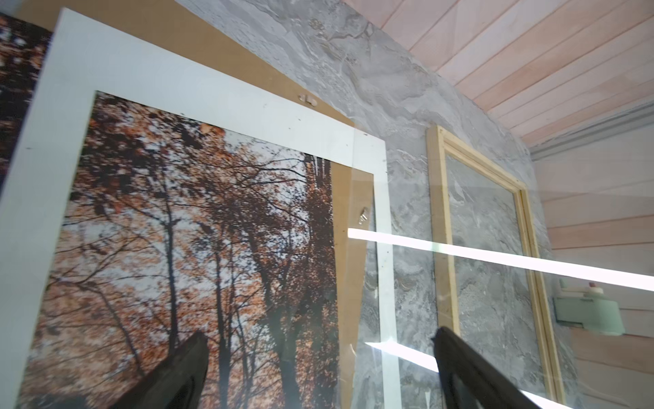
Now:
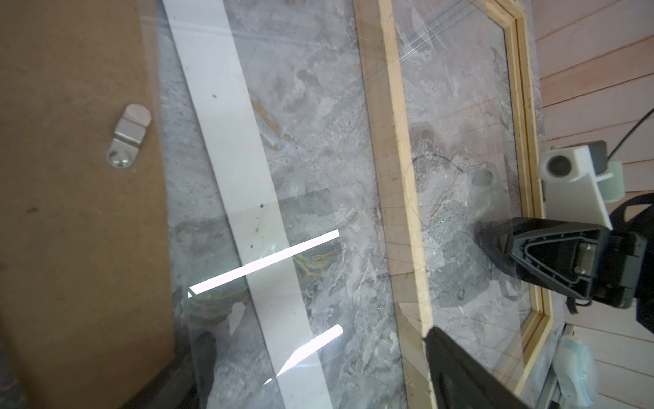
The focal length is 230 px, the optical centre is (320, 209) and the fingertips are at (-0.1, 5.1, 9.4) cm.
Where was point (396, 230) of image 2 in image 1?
[442, 284]
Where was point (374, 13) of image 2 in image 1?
[438, 180]
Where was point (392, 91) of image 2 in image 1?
[445, 218]
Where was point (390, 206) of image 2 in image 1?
[440, 272]
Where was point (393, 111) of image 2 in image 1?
[445, 227]
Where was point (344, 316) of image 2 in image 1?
[413, 321]
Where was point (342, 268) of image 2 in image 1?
[415, 294]
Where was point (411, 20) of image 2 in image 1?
[454, 186]
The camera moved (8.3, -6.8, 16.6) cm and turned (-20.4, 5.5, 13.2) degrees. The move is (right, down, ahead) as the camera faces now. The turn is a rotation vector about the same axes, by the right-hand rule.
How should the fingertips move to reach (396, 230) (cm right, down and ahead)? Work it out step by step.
Match in image 1: (442, 284)
Lens distortion: small, but non-square pixels can throw off triangulation
Estimated depth ≈ 15.5 cm
Right of the camera = (x - centre x) × depth / focal length = (396 - 320) × 15.5 / 230 = 5.1 cm
Down from the camera = (y - centre y) × depth / focal length = (230 - 209) × 15.5 / 230 = 1.4 cm
From the fingertips = (right, down, depth) - fingertips = (5.1, 1.4, 15.5) - (-0.1, 5.1, 9.4) = (5.2, -3.7, 6.1) cm
If I closed now, would that point be between the fingertips? no
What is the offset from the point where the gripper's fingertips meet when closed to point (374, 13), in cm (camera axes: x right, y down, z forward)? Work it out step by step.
Match in image 1: (438, 180)
Lens distortion: small, but non-square pixels can throw off triangulation
Estimated depth ≈ 14.5 cm
Right of the camera ≈ 3.4 cm
Down from the camera ≈ -11.6 cm
From the fingertips = (right, down, depth) - fingertips = (3.4, -11.6, 14.5) - (-0.1, 5.1, 9.4) = (3.5, -16.7, 5.1) cm
If I closed now, would that point be between the fingertips? no
